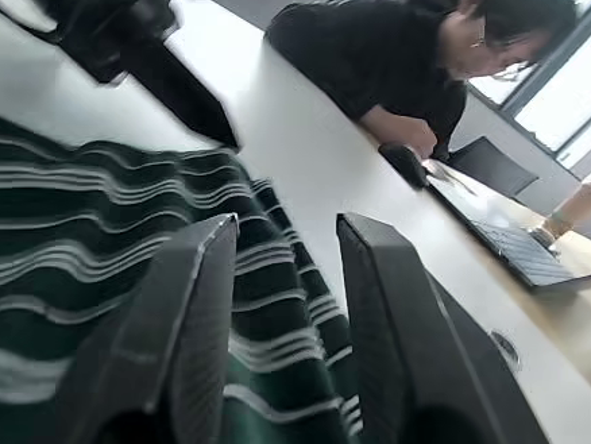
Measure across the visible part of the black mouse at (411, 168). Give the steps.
True size ~ 10.5 cm
Edges: (387, 143), (427, 184)
Size in the image = sqrt((427 - 387)**2 + (184 - 143)**2) = 57 px
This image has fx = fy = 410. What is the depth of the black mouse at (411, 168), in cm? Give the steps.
Depth = focal length * true size / size in the image = 410 * 10.5 / 57 = 75.5 cm
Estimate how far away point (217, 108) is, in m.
0.248
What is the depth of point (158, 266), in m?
0.071
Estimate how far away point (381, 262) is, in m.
0.072
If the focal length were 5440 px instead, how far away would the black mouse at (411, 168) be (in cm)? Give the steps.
Depth = focal length * true size / size in the image = 5440 * 10.5 / 57 = 1002.1 cm
